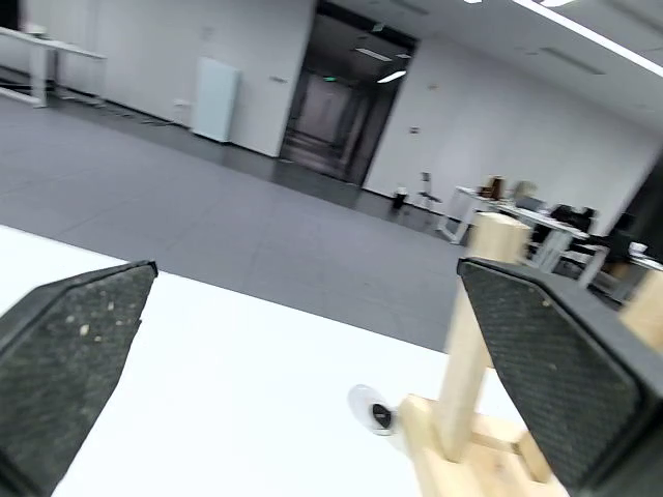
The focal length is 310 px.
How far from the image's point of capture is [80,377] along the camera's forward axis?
0.226 feet

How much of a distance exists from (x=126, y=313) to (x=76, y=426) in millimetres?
28

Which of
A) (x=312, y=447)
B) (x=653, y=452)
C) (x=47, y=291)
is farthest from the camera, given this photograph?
(x=312, y=447)

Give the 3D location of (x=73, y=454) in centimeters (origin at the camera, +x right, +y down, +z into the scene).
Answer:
(-5.3, 4.2, 6.5)

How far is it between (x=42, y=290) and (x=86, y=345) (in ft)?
0.050

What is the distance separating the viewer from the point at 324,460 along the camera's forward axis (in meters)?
0.270

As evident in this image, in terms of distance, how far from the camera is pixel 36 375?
6.3 cm

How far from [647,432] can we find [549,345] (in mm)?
19

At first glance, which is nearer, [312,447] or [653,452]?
[653,452]

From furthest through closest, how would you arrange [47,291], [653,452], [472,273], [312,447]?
[312,447] → [472,273] → [47,291] → [653,452]

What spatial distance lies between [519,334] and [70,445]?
9.9 cm

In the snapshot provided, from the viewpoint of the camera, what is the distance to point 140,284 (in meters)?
0.090

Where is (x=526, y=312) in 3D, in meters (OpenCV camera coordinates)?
(0.045, 0.012, 0.069)

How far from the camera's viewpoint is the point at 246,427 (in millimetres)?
278

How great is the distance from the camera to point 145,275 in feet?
0.302

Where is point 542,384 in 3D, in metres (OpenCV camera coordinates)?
(0.045, 0.026, 0.065)

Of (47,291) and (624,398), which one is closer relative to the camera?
(624,398)

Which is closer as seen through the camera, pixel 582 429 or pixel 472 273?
pixel 582 429

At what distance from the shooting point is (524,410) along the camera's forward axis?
0.074 m

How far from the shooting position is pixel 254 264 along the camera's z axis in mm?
1940

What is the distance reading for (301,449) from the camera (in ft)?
0.896

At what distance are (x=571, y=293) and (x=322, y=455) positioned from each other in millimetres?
271
